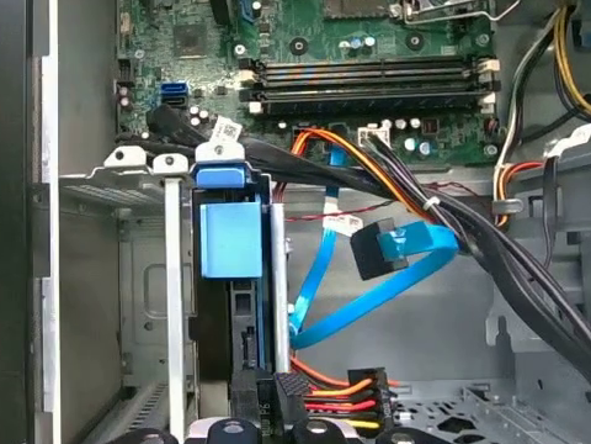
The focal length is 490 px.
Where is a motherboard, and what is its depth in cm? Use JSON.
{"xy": [264, 20], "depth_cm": 32.1}
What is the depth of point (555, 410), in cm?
26.4
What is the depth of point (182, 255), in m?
0.179
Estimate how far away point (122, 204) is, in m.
0.301
